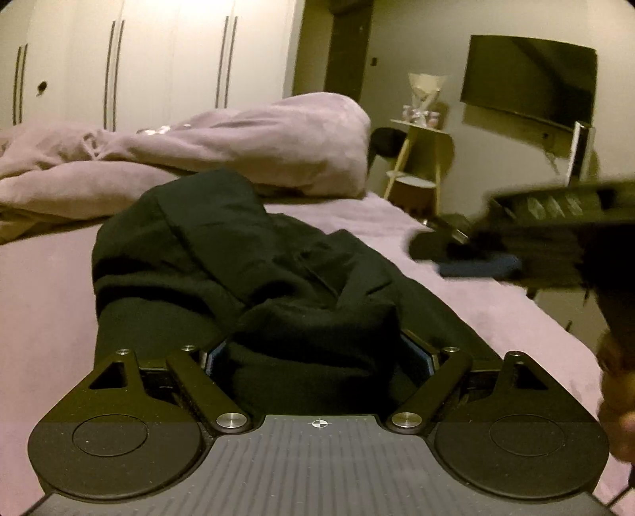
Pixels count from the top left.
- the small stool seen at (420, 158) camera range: 2098 mm
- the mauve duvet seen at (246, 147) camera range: 577 mm
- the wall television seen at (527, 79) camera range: 1107 mm
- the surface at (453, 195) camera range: 1926 mm
